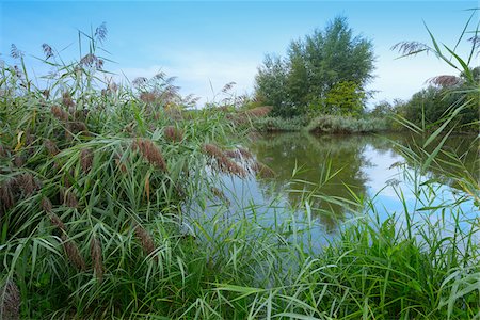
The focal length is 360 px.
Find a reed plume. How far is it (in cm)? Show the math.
Pixel: (96, 258)
Opposite edges: (93, 236), (100, 282)
Size in the image = √((100 − 93)² + (282 − 236)²) = 47 px
Actual size ≈ 22.0 cm
Distance from the camera = focal length × actual size / size in the image = 360 × 22.0 / 47 = 168.5 cm
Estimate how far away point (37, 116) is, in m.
2.303
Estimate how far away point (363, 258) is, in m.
1.854
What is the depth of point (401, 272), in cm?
177.7
